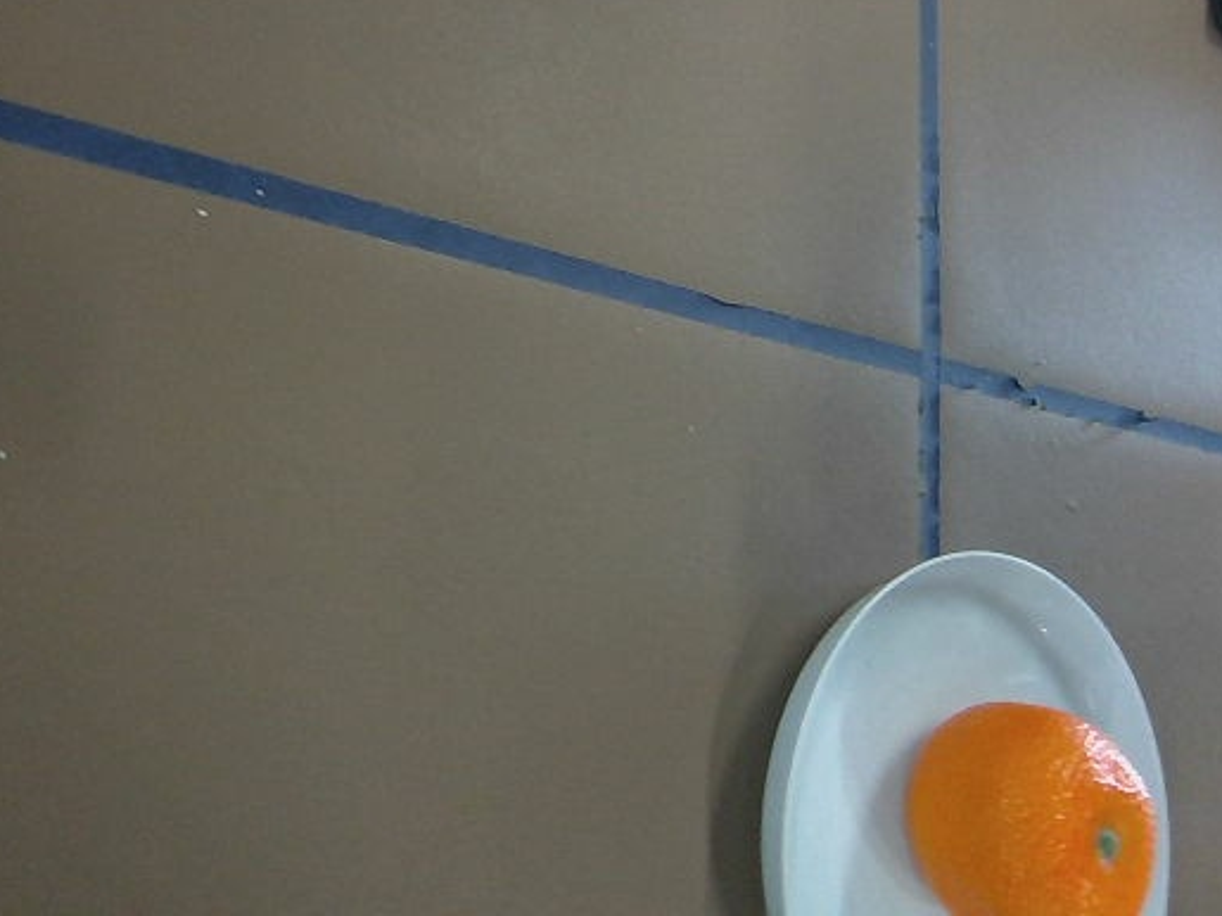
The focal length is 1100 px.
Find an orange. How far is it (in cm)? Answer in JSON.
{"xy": [1030, 812], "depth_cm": 33.8}
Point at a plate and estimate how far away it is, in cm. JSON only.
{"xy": [843, 774], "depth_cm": 35.7}
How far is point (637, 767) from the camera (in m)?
0.324
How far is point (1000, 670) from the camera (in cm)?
40.0
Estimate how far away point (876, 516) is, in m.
0.386
